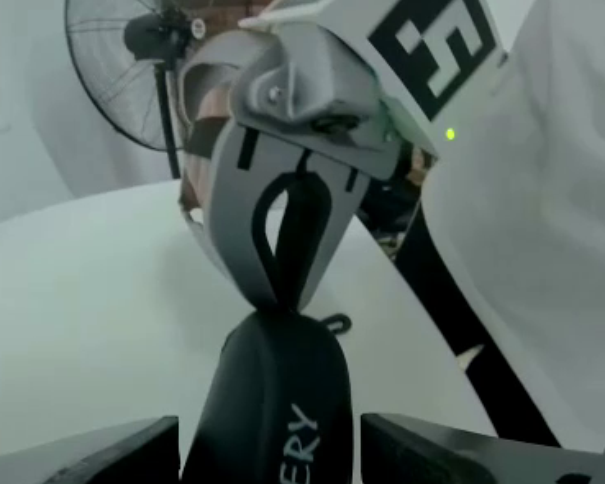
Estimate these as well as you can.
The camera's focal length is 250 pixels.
The estimated depth of pixel <100, 123> from the camera is 73.1 cm.
Given pixel <102, 118> and pixel <345, 100>, the farther one from the lens is pixel <102, 118>.
The nearer to the camera, of pixel <468, 136> and pixel <415, 425>, is pixel <415, 425>.
Between pixel <440, 417> and pixel <313, 406>, the one closer to the camera is pixel <313, 406>.
The Euclidean distance from pixel <100, 123> to pixel <440, 417> measures 116.9 cm.
Pixel <468, 136> lies at a distance from pixel <345, 100> of about 21.5 cm.
